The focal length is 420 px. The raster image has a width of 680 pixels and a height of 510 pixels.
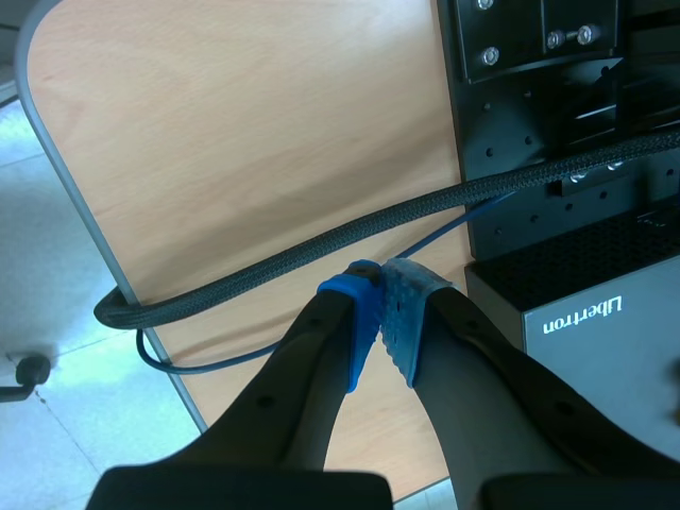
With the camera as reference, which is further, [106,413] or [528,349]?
[106,413]

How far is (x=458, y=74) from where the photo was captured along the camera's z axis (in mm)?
260

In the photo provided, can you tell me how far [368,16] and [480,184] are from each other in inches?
4.72

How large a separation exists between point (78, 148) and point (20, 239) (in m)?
0.981

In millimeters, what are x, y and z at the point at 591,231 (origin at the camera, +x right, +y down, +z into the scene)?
(189, -25, 316)

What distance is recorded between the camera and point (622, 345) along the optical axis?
0.285 metres

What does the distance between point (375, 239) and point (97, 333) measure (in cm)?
107.9

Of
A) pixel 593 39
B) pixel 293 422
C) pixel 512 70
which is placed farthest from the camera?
pixel 512 70

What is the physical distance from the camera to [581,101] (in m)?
0.284

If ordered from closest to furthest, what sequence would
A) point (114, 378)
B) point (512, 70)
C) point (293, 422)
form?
point (293, 422), point (512, 70), point (114, 378)

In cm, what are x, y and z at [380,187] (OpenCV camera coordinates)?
(2.5, -5.1, 28.5)

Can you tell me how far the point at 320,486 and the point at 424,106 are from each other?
0.869 ft

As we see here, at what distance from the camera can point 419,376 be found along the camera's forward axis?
0.112m

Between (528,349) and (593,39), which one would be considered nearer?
(593,39)

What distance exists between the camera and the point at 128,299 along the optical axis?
10.88 inches

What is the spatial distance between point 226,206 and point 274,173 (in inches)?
1.46

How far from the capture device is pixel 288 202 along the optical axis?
0.274 m

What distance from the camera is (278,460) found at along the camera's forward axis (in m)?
0.058

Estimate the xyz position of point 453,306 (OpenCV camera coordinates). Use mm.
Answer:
(26, 10, 98)

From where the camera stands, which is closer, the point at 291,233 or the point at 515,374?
the point at 515,374

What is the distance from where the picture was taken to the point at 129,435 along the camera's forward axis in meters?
1.248

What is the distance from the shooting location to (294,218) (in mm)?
279
